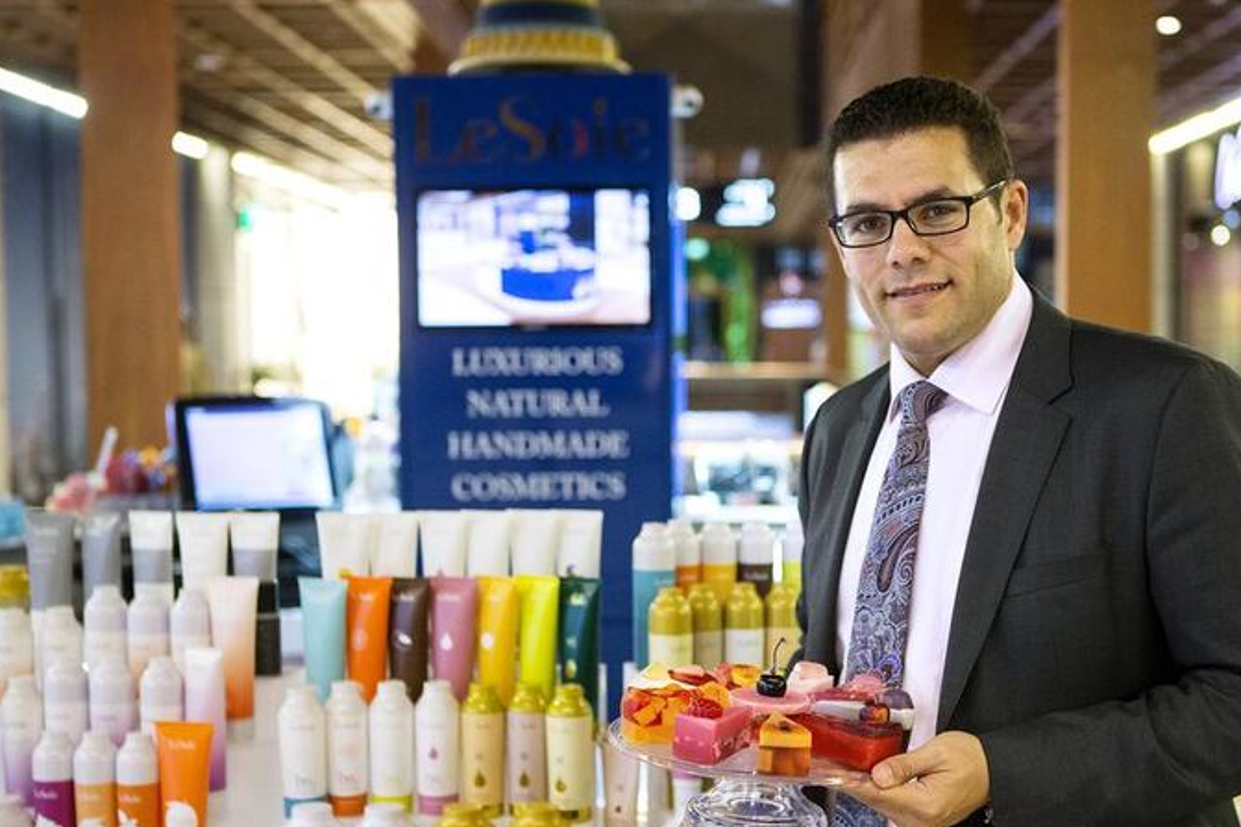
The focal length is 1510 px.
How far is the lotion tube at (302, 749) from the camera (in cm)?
234.8
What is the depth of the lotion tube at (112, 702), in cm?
240.0
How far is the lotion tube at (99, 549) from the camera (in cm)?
272.7
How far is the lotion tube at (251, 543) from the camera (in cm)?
274.0
